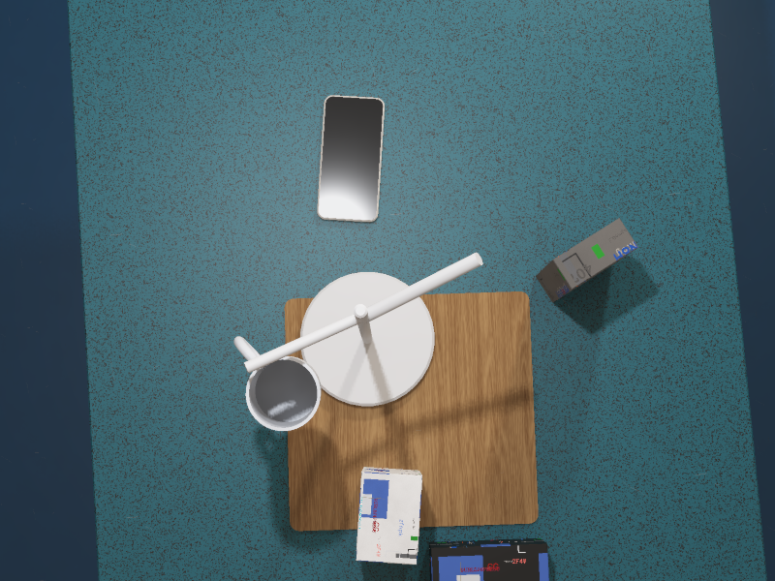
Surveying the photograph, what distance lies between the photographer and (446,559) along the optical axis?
152.7 centimetres

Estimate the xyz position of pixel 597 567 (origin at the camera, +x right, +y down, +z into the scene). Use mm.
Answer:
(247, 327, 1599)

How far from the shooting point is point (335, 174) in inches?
64.35

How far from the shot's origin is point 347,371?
160.4 cm

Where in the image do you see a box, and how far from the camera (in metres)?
(586, 259), 1.461 metres

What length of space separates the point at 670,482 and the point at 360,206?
49.4 centimetres

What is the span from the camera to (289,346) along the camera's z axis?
1238mm

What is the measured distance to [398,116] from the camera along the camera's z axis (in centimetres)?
165.0

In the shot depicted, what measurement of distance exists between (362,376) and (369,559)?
0.242m

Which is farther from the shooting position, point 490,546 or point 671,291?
point 671,291

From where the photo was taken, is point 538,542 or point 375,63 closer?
point 538,542

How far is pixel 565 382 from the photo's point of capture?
63.76 inches

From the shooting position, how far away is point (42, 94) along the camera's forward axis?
2.546 meters

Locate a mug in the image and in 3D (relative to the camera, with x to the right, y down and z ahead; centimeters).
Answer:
(281,390), at (-10.8, 10.2, 137.9)

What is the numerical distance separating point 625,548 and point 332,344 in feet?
1.382

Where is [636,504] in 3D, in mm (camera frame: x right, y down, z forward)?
(295, 253, 1606)

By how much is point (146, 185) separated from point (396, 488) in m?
0.491

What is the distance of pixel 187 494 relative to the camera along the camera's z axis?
1.607 metres
